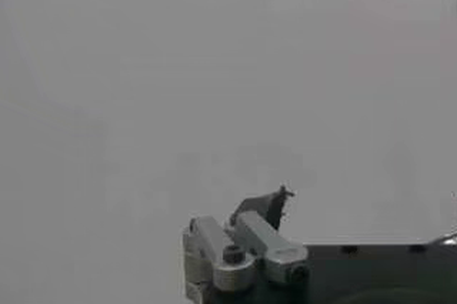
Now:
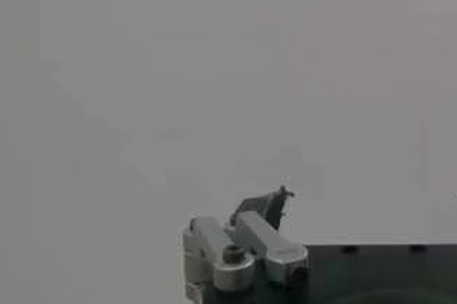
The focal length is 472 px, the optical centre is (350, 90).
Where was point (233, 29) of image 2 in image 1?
[211, 12]
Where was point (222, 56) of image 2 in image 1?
[199, 39]
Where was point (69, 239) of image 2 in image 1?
[39, 224]
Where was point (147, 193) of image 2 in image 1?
[121, 178]
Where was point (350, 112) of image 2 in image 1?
[329, 98]
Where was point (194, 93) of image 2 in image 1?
[171, 77]
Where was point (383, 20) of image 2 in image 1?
[364, 7]
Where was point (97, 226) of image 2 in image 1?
[69, 211]
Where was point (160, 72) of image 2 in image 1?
[136, 54]
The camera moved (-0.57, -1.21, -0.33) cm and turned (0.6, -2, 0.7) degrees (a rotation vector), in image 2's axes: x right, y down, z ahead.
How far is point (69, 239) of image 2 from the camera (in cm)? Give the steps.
Same point in image 1: (39, 224)
Lens distortion: small
Corrected for the turn = (39, 224) rotated by (-0.6, 2, -0.7) degrees = (63, 230)
Parallax in y = 230 − 239 = -9 px, too small to triangulate
Estimated depth ≈ 56.4 cm
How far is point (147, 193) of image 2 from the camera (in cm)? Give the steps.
Same point in image 1: (121, 178)
Lens distortion: small
Corrected for the turn = (121, 178) rotated by (-0.6, 2, -0.7) degrees = (142, 184)
Parallax in y = 184 − 193 = -9 px, too small to triangulate
Estimated depth ≈ 58.2 cm
